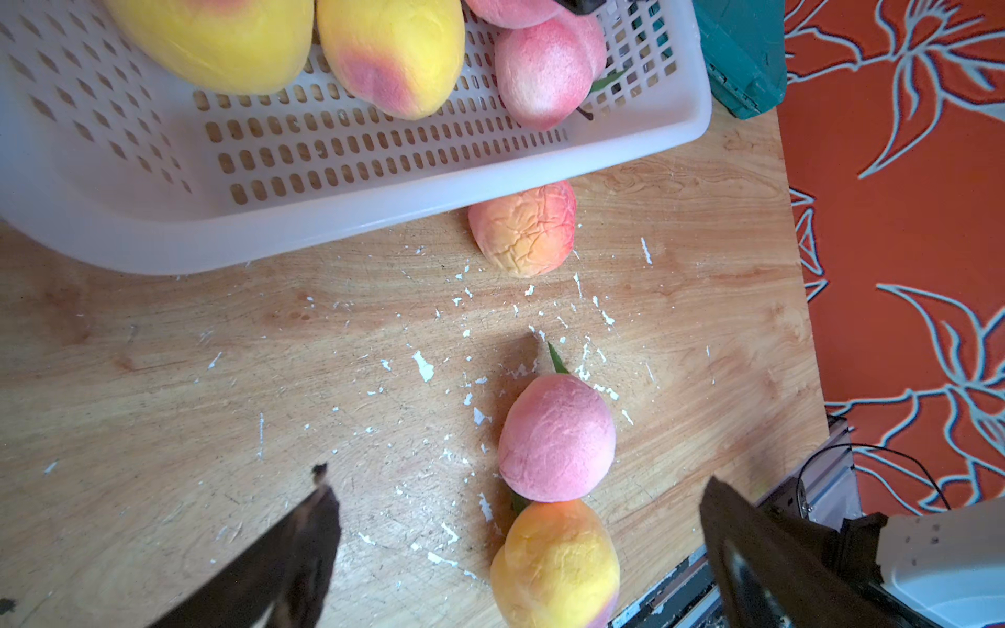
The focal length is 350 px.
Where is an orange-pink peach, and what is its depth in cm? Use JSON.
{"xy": [521, 225], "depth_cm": 21.7}
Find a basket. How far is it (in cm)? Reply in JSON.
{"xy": [158, 177], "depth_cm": 14.0}
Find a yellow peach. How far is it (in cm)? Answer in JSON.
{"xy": [235, 46], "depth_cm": 14.6}
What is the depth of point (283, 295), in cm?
20.0
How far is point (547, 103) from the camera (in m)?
0.244
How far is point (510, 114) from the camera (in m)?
0.269
